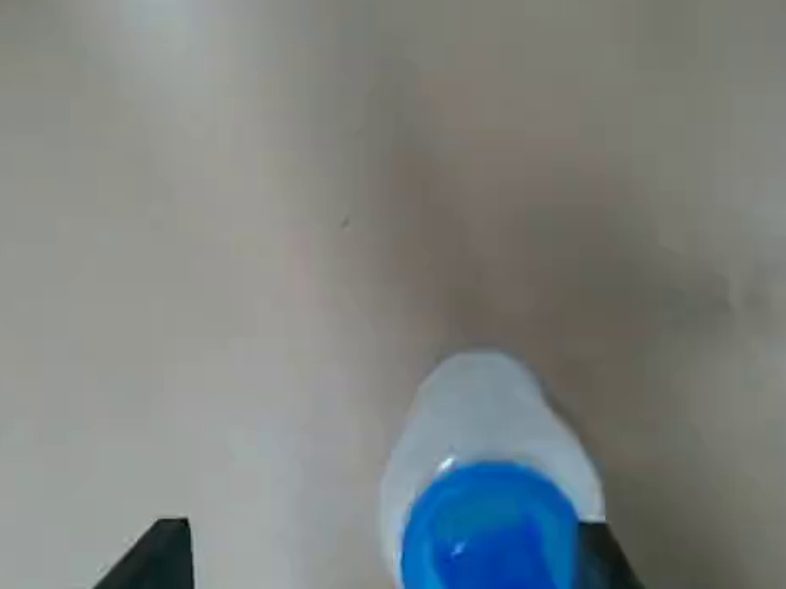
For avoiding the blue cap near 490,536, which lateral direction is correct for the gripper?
left
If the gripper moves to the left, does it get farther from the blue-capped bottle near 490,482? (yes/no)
yes
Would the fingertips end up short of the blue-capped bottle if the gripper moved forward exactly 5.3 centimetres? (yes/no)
no
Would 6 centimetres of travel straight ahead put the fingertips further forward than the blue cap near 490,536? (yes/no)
yes
